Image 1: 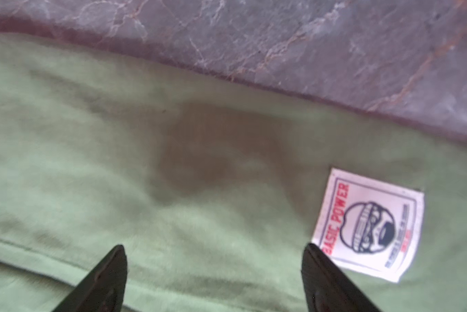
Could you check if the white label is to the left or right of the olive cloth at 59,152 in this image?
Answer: right
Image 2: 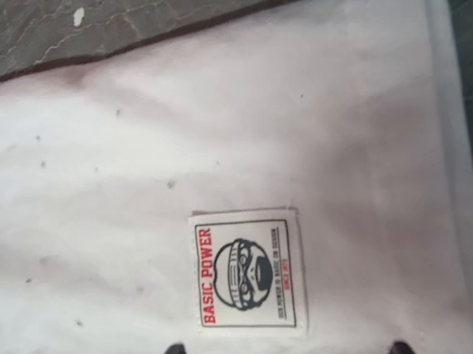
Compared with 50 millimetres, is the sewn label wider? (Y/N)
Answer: N
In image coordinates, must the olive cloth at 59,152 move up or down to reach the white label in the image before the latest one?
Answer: down
